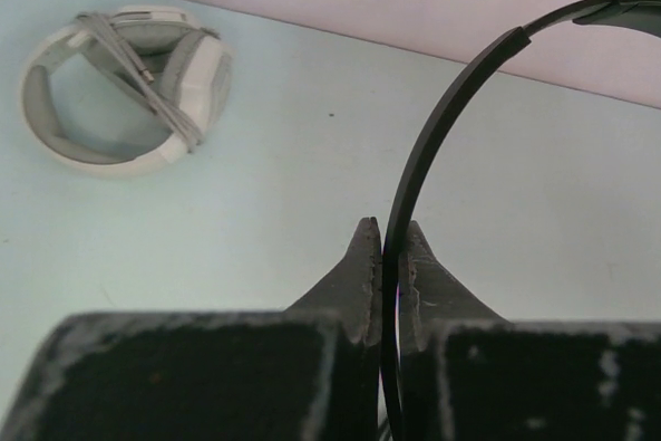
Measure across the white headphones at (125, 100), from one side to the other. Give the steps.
Physical size ~ 17.2 cm
Edge pixels: (125, 7), (125, 175)
Apparent size = 175 - 7 = 168 px
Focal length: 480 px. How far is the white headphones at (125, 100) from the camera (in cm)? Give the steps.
Depth = focal length * physical size / apparent size = 480 * 17.2 / 168 = 49.1 cm
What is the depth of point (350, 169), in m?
0.604
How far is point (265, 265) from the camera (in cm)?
51.7
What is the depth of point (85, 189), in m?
0.487
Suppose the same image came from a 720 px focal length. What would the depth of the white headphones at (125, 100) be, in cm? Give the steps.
Depth = focal length * physical size / apparent size = 720 * 17.2 / 168 = 73.7 cm
